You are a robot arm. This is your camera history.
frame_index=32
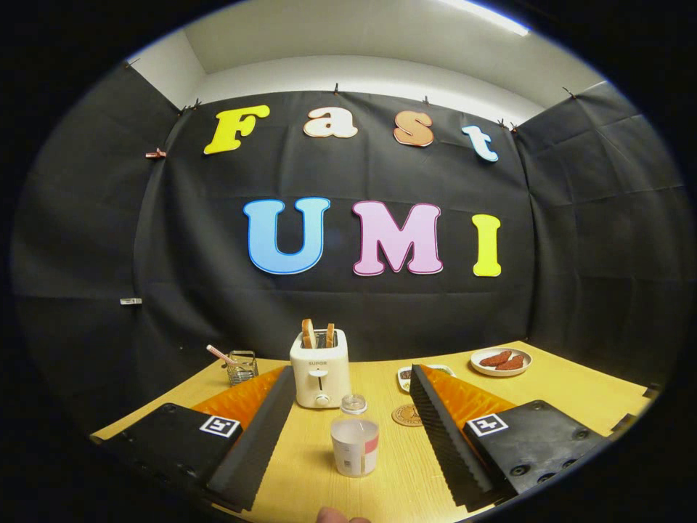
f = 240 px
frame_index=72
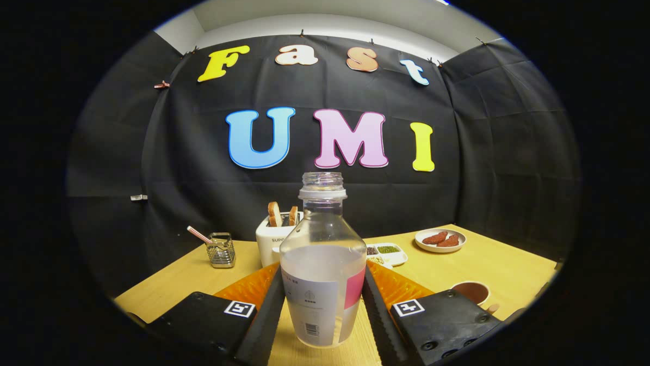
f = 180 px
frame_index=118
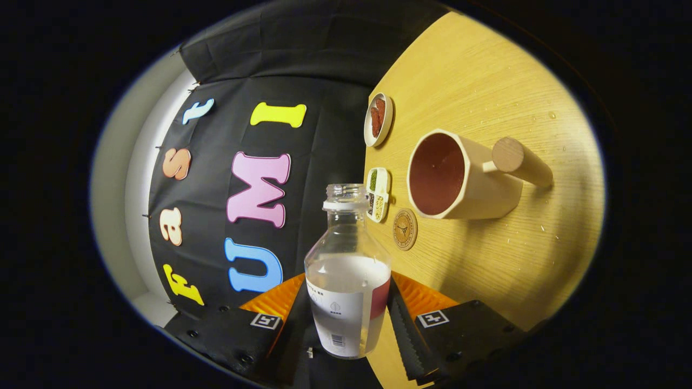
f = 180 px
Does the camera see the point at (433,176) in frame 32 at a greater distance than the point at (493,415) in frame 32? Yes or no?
yes

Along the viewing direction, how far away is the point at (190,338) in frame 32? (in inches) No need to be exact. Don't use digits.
twenty-seven inches

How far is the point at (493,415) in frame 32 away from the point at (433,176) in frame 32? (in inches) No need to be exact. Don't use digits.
forty inches

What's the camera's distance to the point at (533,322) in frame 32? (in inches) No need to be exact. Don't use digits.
thirty-eight inches

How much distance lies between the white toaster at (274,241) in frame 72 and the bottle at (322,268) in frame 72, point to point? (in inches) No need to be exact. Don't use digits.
eleven inches

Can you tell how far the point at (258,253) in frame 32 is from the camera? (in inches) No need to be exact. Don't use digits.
thirty inches

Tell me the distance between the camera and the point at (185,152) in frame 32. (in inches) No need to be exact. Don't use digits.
thirty inches

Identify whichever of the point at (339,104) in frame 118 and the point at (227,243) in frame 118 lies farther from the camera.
the point at (339,104) in frame 118

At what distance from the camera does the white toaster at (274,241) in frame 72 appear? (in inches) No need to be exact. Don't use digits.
fourteen inches

